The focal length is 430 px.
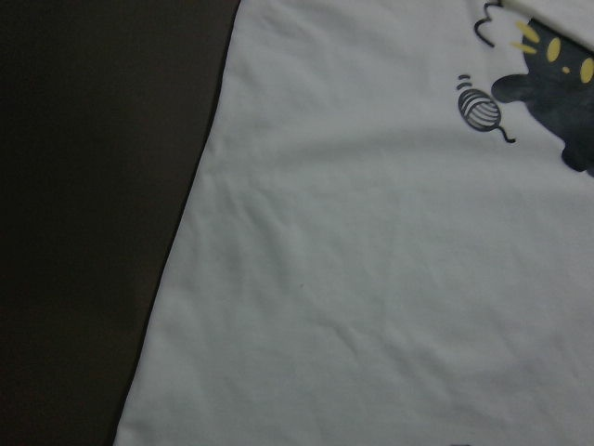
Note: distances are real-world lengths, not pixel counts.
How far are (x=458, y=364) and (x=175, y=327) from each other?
0.164 meters

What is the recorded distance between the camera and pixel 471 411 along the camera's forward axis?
25.4cm

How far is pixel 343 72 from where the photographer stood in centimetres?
25.7

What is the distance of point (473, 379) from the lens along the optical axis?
25.6 centimetres

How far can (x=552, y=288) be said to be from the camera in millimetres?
275

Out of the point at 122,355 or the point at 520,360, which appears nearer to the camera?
the point at 122,355

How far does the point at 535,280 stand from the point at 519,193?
5.6 centimetres

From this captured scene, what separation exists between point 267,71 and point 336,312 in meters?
0.143

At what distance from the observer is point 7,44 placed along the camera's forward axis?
217 millimetres

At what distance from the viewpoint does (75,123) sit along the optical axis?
0.726 feet

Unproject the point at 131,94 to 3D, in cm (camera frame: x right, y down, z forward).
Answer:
(-8.8, -7.0, 22.9)

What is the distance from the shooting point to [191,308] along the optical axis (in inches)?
8.99

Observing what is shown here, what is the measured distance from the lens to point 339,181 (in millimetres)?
252

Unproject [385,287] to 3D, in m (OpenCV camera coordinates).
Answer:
(0.051, 0.036, 0.251)

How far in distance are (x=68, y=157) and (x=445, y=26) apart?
0.777 feet

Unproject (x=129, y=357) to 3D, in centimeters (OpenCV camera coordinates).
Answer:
(-8.6, 6.7, 22.0)

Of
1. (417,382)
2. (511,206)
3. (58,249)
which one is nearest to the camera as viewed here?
(58,249)

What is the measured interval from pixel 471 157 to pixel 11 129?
0.845ft

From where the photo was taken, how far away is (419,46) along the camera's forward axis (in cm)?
27.0

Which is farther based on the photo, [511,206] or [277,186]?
[511,206]

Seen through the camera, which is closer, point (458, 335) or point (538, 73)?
point (458, 335)

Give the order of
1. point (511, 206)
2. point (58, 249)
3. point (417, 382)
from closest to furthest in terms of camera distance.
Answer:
point (58, 249) → point (417, 382) → point (511, 206)

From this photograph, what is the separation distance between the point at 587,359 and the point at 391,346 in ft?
0.458
